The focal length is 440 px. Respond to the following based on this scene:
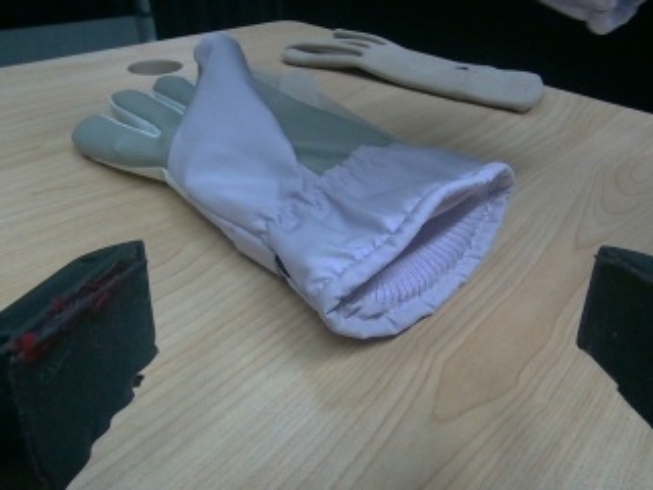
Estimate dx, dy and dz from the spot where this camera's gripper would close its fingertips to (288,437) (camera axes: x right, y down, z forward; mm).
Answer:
(-21, 51, 20)

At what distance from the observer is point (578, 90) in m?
0.434

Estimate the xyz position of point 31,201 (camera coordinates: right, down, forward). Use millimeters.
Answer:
(-154, -23, 229)

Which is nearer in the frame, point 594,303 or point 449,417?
point 594,303

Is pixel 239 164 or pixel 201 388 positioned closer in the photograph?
pixel 201 388

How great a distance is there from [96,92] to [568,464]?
394 mm

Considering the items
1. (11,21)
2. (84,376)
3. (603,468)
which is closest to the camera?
(84,376)

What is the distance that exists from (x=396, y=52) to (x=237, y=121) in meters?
0.276

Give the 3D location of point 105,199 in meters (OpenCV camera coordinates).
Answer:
(-0.118, -0.024, 0.235)

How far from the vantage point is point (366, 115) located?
1.112ft

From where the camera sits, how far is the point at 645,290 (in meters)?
0.075

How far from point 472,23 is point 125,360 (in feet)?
1.750

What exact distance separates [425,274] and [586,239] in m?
0.103

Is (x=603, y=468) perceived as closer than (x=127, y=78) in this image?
Yes

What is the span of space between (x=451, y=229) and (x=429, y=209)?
0.030m

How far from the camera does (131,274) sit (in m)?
0.079

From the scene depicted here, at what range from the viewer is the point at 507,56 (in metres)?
0.475

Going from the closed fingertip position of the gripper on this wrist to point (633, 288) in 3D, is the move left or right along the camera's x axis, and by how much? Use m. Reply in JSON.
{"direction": "right", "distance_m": 0.045}

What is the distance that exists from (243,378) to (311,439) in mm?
32

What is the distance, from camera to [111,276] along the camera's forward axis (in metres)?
0.074

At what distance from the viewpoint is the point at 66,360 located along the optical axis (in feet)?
0.203

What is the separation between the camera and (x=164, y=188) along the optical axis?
24.5cm

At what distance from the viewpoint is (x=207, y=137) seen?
21.0cm

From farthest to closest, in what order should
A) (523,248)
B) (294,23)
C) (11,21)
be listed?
(11,21)
(294,23)
(523,248)

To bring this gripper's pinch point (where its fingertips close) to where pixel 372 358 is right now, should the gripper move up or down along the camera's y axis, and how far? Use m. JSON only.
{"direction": "down", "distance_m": 0.033}

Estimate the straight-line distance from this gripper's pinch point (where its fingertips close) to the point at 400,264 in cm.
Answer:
6.2

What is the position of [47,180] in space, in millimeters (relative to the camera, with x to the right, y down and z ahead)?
(-157, -36, 247)
